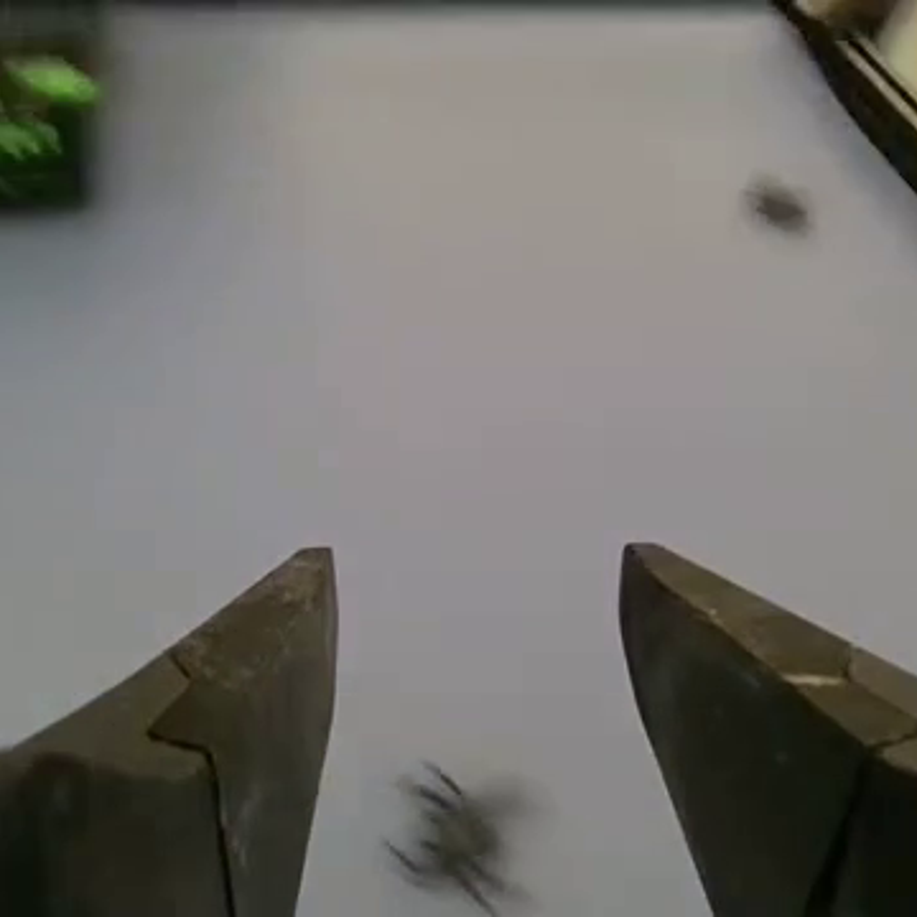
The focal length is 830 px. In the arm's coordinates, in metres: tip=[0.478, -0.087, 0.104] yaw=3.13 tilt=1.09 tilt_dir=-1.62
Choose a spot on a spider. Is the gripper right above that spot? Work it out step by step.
Spider: pixel (459, 852)
Where the gripper would land: (412, 841)
Gap right in the image: about 0.010 m
Gap up in the image: about -0.002 m
Image right, in the arm's axes = (cos(yaw), sin(yaw)) = (cos(3.13), sin(3.13)) = (-1.000, 0.012)
Image up, in the arm's axes = (-sin(yaw), cos(yaw)) = (-0.012, -1.000)
Move = gap right * image right + gap up * image up = 0.010 * (-1.000, 0.012) + (-0.002) * (-0.012, -1.000) = (-0.010, 0.002) m
Target = tip + move = (0.478, -0.087) + (-0.010, 0.002) = (0.468, -0.085) m
Distance to move = sqrt((-0.010)^2 + 0.002^2) = 0.010 m
Lined up (within 0.02 m)? 0.010 < 0.02, so yes
